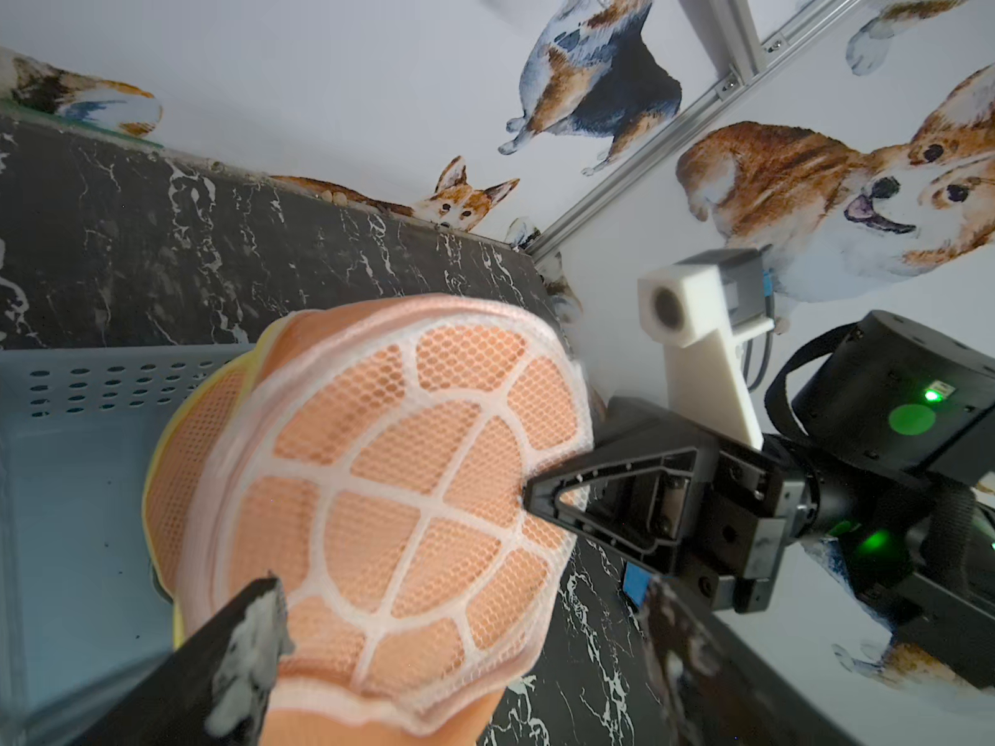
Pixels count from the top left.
> How far should you strafe to line up with the blue basket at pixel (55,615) in centimetres?
left: 22.2 centimetres
> how far do the fingers have to go forward to get to the blue basket
In centimetres, please.
about 8.1 centimetres
> From the end effector's own viewpoint, up or down to point at the blue basket?
down
